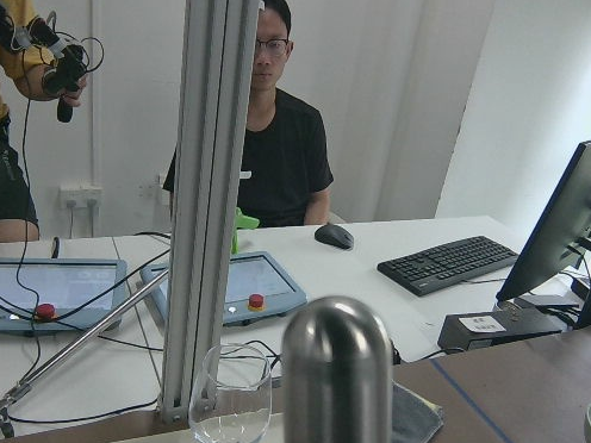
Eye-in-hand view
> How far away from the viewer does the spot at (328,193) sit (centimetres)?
Approx. 180.6cm
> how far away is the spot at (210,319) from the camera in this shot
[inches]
Approx. 25.0in
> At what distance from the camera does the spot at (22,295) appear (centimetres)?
Approx. 101.3cm
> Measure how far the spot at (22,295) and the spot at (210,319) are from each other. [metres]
Approx. 0.553m
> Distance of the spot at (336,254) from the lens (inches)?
Approx. 55.6in
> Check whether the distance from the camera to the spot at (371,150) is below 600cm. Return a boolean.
True
